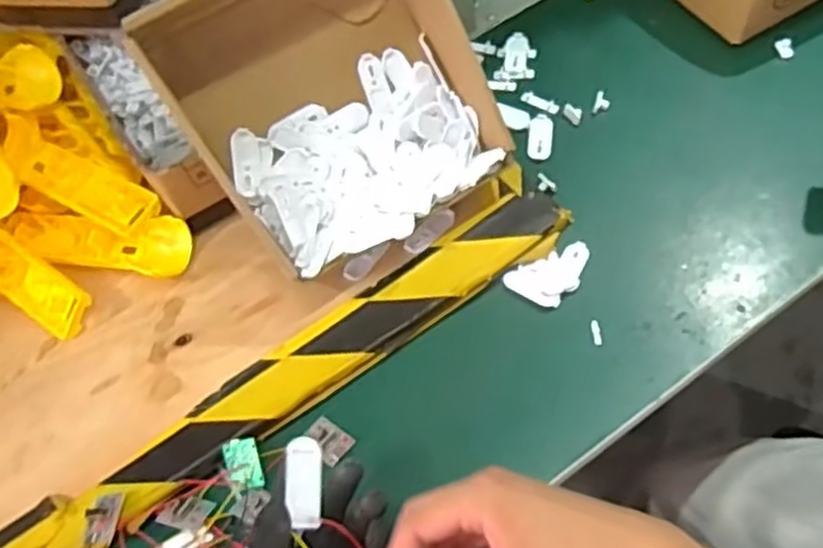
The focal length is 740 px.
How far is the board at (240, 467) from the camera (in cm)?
53.2
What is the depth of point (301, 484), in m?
0.45
